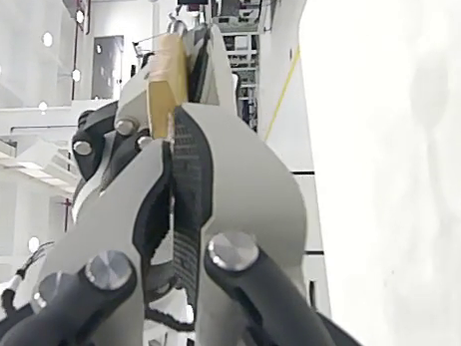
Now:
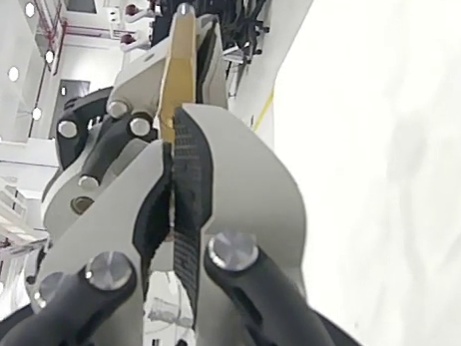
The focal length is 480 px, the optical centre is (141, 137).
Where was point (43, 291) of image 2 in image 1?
on the gripper
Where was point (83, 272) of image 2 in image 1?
on the gripper
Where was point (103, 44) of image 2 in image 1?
out of view
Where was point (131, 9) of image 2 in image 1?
out of view
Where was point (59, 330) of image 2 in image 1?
on the gripper
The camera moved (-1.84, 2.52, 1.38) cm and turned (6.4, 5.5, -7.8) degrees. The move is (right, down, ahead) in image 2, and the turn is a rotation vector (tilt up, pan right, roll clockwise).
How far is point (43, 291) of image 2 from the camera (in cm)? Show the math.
Match in image 1: it moves with the camera, so can't triangulate
Depth by eye ≈ 8.4 cm
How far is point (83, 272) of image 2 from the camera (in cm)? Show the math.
Match in image 1: it moves with the camera, so can't triangulate
Depth by eye ≈ 8.5 cm
